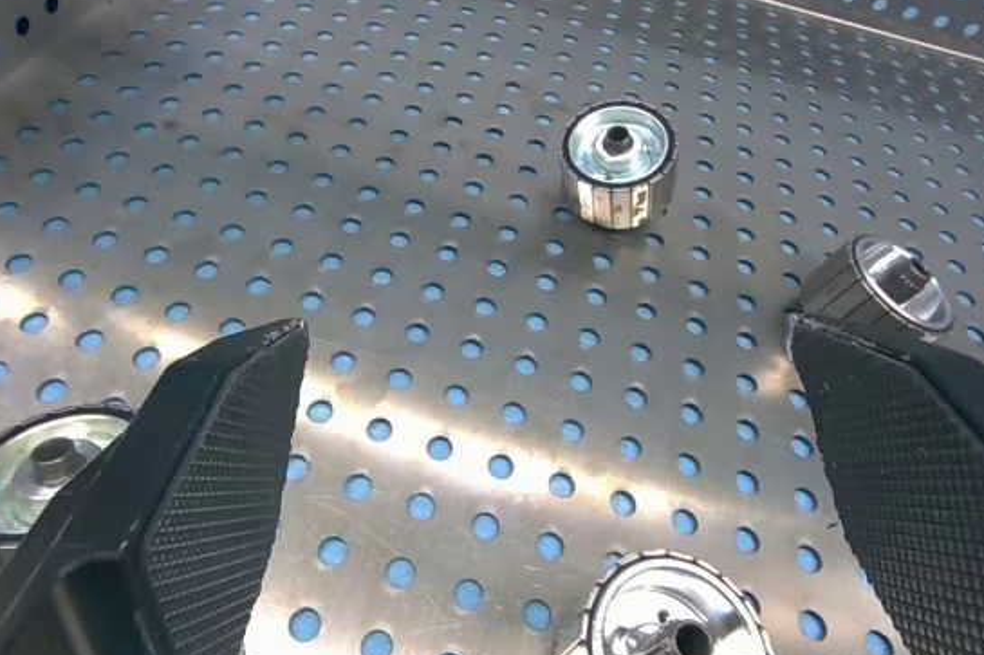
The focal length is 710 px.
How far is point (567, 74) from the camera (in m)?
0.302
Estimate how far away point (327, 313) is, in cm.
20.4
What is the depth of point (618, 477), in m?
0.185
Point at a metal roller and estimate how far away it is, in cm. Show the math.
Pixel: (618, 147)
Opposite edges: (619, 103), (619, 228)
Size in pixels = 228 - 103 = 125 px
True size ≈ 4.2 cm
Depth = focal length × true size / size in pixels = 710 × 4.2 / 125 = 23.9 cm
